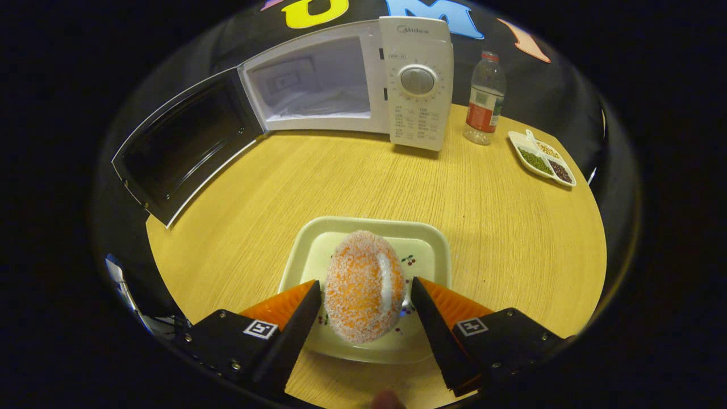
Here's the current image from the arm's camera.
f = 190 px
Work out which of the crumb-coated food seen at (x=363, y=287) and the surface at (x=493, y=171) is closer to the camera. The crumb-coated food seen at (x=363, y=287)
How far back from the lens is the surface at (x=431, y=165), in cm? 24.5 centimetres
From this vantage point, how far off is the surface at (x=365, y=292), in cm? 11.5 centimetres
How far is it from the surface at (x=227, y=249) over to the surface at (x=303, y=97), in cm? 42.5 centimetres
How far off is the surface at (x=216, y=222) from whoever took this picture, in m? 0.225 metres
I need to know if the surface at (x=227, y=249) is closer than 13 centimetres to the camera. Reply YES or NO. NO
